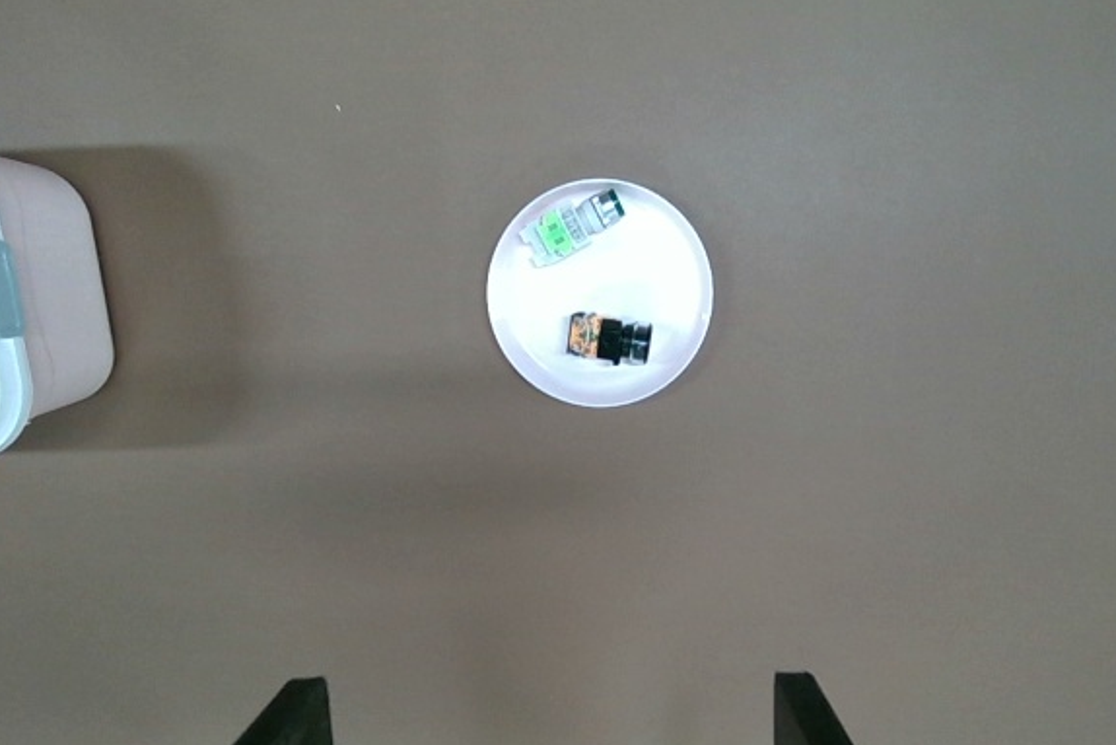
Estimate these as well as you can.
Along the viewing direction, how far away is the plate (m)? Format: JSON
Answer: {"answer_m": 0.622}
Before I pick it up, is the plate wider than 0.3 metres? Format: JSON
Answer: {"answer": false}
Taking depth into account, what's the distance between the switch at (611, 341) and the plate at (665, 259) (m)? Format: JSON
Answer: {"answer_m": 0.082}
